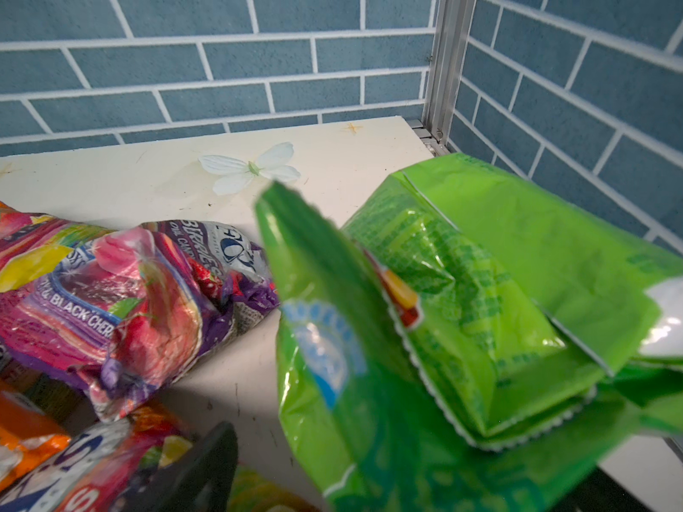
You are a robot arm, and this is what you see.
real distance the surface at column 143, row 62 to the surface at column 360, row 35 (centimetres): 24.8
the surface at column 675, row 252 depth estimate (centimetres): 17.6
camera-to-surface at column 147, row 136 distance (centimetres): 40.4
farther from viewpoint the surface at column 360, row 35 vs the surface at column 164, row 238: surface at column 360, row 35
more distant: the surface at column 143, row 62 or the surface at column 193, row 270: surface at column 143, row 62
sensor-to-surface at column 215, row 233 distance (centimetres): 19.6
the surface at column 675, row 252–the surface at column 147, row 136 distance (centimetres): 54.6
